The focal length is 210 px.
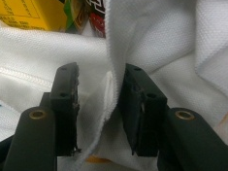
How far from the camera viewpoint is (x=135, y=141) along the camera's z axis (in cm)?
7.9

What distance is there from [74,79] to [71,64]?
20mm

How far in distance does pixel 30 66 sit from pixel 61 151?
45mm

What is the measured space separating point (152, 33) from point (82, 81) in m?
0.040

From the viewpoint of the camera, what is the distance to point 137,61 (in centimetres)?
9.7

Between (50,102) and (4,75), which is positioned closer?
(50,102)

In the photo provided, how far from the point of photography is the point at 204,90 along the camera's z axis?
99 mm

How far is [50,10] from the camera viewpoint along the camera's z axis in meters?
0.102

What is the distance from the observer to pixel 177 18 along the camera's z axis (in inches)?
3.89

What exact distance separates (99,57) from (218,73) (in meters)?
0.053

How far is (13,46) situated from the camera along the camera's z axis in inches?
4.01

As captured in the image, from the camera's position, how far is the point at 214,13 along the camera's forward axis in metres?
0.086

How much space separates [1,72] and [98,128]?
55 millimetres

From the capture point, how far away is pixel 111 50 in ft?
0.224

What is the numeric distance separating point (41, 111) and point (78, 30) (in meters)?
0.079

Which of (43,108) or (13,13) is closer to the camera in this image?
(43,108)

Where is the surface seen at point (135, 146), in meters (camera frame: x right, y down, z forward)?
(0.007, 0.022, 0.079)

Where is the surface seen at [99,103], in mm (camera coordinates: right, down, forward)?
(-6, 8, 90)

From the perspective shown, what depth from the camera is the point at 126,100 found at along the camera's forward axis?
87mm

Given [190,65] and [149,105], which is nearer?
[149,105]

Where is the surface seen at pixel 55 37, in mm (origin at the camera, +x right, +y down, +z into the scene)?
(-29, -24, 100)
